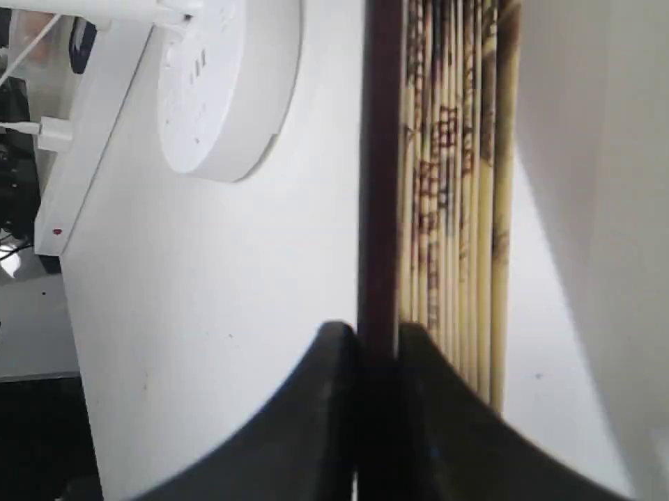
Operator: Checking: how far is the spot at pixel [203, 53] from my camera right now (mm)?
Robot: approximately 359 millimeters
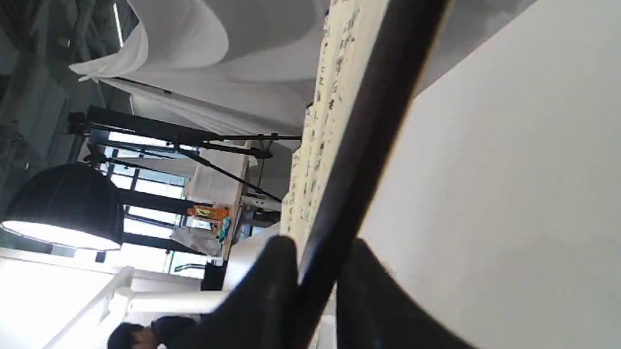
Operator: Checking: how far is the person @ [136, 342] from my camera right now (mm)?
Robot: approximately 2463 millimeters
